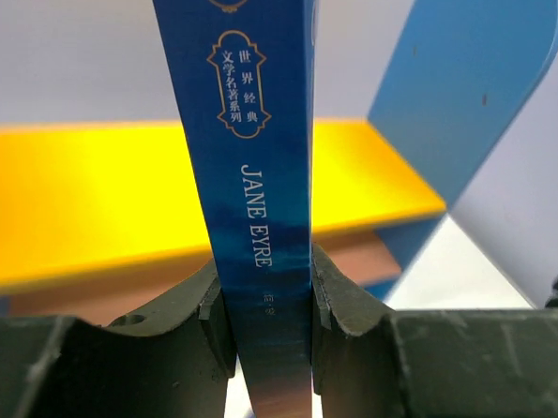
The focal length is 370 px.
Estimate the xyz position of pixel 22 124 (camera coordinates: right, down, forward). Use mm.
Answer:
(-381, -126, 552)

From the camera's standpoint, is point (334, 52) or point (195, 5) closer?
point (195, 5)

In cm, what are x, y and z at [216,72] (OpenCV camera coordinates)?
(-1.0, -2.3, 6.1)

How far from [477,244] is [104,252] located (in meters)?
0.848

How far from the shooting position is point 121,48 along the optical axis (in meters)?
0.530

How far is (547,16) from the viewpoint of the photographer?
319mm

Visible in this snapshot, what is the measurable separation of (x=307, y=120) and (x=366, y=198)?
376 mm

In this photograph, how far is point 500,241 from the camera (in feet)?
2.715

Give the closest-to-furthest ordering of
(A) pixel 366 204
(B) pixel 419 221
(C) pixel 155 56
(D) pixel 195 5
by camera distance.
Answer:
(D) pixel 195 5 < (A) pixel 366 204 < (B) pixel 419 221 < (C) pixel 155 56

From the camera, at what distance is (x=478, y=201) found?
868 millimetres

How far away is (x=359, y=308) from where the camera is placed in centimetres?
7.9

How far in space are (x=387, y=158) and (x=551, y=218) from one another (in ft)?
1.530

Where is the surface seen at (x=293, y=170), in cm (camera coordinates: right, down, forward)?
(0.3, -0.8, 7.4)

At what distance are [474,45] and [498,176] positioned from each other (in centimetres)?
53.1

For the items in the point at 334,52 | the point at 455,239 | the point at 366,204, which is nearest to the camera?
the point at 366,204

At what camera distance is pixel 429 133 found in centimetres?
45.7

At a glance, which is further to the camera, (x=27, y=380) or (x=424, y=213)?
(x=424, y=213)

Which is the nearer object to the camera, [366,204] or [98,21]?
[366,204]

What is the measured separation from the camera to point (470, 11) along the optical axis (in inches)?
15.01

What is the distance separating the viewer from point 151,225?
333 mm

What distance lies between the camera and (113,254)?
302 millimetres

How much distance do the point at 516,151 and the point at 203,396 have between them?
0.890 metres

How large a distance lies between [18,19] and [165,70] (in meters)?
0.186
